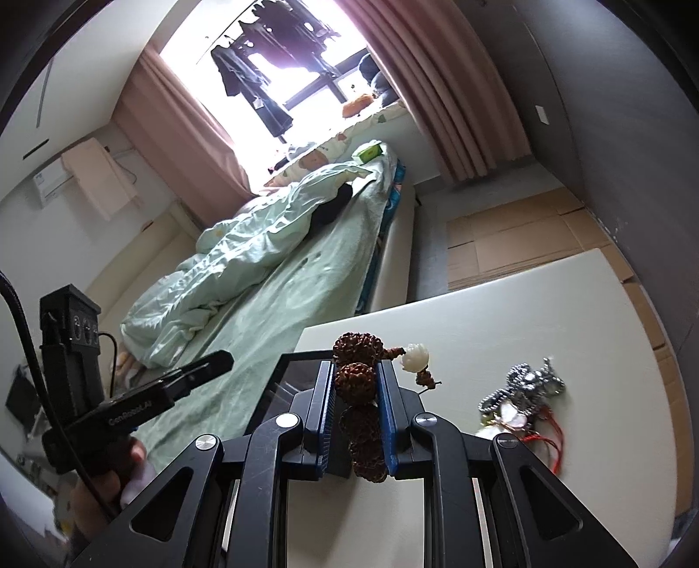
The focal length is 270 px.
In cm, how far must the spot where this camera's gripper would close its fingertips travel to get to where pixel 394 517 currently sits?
14.3

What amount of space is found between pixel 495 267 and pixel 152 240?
102.39 inches

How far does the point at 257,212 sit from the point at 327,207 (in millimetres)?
626

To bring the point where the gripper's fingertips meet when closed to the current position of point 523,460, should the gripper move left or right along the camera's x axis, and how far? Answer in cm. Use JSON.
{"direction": "right", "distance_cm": 4.4}

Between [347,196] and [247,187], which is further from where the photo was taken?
[247,187]

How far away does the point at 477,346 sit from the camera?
23.7 centimetres

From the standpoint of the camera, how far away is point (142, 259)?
1.795m

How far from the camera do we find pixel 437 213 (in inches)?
55.60

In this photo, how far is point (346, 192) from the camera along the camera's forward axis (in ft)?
2.724

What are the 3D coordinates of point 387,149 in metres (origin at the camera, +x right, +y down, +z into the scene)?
(0.184, -0.808, 1.273)

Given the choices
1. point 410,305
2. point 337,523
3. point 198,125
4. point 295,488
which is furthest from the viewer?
point 198,125

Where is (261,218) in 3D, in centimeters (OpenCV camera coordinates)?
(-45.1, -40.3, 122.1)

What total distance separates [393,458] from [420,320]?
0.250 meters

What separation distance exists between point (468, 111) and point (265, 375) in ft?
4.978

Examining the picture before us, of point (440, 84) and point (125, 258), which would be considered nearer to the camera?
point (440, 84)

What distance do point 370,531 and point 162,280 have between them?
5.239ft

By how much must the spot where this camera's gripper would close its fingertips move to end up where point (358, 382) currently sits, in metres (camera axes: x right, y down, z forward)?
(0.001, -0.003, -0.022)

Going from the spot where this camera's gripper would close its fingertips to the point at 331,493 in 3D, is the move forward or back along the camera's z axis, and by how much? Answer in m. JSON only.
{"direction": "forward", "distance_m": 0.076}

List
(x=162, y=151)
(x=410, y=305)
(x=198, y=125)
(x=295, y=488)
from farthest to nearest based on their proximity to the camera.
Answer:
(x=162, y=151)
(x=198, y=125)
(x=410, y=305)
(x=295, y=488)

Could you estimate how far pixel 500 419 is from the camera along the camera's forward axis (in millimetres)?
168

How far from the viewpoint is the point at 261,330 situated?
52.4cm

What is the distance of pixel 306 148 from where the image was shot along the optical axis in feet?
6.143

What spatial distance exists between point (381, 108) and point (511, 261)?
48.15 inches

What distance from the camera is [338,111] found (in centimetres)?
203.1

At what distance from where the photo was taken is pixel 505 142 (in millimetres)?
1158

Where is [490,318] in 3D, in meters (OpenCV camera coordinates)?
(0.139, 0.018, 0.247)
